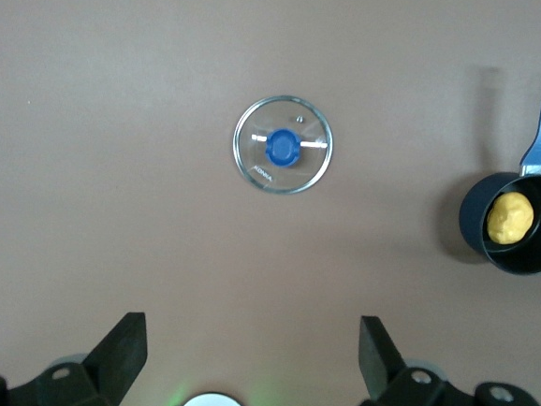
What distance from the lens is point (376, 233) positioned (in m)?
0.671

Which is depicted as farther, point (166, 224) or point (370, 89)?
point (166, 224)

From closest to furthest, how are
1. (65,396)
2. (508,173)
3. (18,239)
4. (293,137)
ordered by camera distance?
(65,396)
(293,137)
(508,173)
(18,239)

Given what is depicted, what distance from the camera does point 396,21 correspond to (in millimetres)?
597

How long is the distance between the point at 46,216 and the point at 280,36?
0.531 metres

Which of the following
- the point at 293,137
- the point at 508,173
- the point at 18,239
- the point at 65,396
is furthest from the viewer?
the point at 18,239

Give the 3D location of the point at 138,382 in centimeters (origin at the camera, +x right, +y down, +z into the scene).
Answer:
(-26.7, 36.4, 73.8)

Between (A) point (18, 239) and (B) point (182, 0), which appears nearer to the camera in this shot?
(B) point (182, 0)

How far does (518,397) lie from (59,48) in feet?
2.420

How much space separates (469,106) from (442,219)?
0.206 m

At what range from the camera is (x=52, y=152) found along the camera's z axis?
25.46 inches

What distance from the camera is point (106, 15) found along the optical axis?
1.971 feet

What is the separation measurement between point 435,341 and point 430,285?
122 millimetres

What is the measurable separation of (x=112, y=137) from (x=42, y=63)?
0.549ft

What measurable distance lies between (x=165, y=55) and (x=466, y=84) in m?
0.520

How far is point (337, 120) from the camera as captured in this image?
0.631m

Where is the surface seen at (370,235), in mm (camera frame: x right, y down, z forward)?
(185, 60, 672)

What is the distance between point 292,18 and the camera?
598 millimetres

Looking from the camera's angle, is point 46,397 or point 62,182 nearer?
point 46,397

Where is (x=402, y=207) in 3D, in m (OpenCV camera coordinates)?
(0.243, 0.008, 0.661)

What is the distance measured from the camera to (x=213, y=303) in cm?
70.2

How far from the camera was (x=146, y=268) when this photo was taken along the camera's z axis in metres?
0.689

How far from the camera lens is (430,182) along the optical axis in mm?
651
